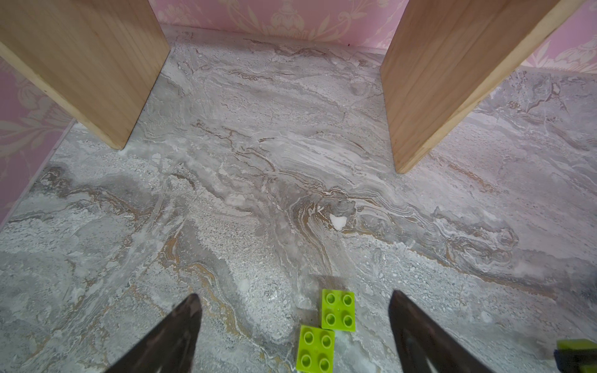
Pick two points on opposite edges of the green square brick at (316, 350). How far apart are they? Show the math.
Actual size ≈ 3.2 cm
Edge pixels: (298, 348), (333, 352)
Apparent size = √((333 − 298)² + (352 − 348)²) = 35 px
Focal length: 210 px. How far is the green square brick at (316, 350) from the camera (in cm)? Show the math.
Distance from the camera = focal length × actual size ÷ apparent size = 210 × 3.2 ÷ 35 = 19.2 cm
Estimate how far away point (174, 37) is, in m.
0.386
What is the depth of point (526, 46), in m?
0.137
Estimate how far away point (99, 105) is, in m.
0.243
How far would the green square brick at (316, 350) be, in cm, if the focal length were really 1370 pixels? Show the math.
Distance from the camera = focal length × actual size ÷ apparent size = 1370 × 3.2 ÷ 35 = 125.3 cm
